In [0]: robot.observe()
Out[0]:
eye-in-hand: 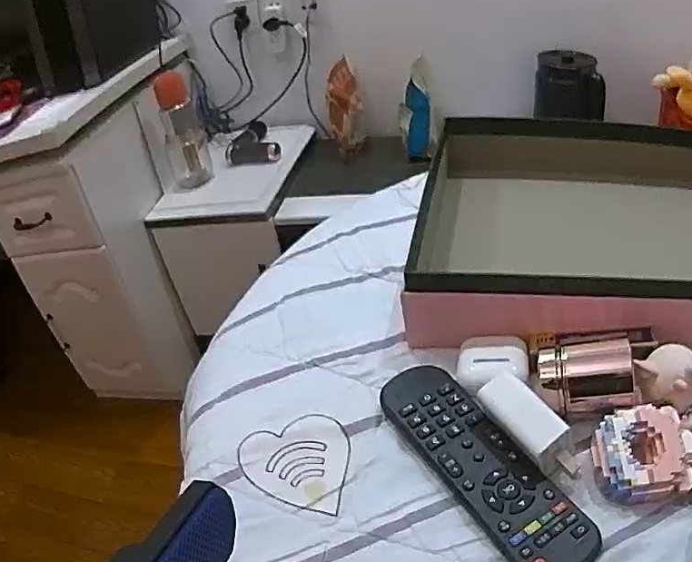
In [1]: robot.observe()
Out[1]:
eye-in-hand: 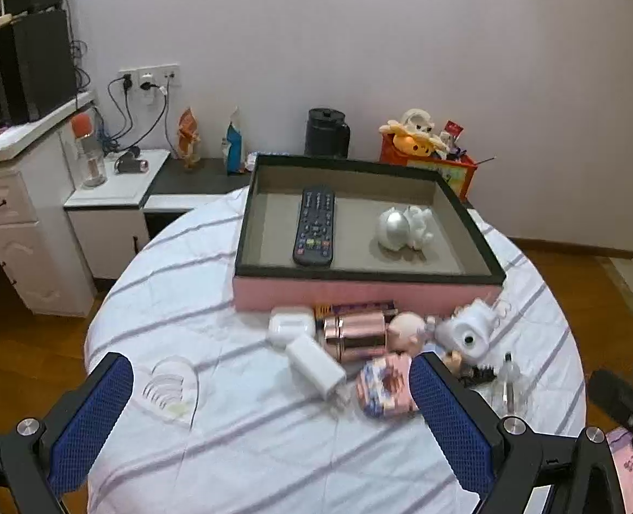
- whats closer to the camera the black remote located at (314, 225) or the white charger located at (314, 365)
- The white charger, I think.
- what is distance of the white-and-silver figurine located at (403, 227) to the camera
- It's 39.3 centimeters away.
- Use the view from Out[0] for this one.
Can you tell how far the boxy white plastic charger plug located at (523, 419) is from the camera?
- The depth is 26.1 centimeters.
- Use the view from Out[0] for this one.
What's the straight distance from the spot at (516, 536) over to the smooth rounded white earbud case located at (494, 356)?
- roughly 11.2 centimeters
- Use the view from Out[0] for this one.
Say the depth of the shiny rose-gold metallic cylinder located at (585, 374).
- Its depth is about 27.1 centimeters.
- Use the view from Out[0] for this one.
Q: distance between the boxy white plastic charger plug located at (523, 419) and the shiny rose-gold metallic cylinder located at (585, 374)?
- Roughly 4.4 centimeters.
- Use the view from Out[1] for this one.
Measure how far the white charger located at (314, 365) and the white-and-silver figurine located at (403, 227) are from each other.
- Best guess: 21.5 centimeters.
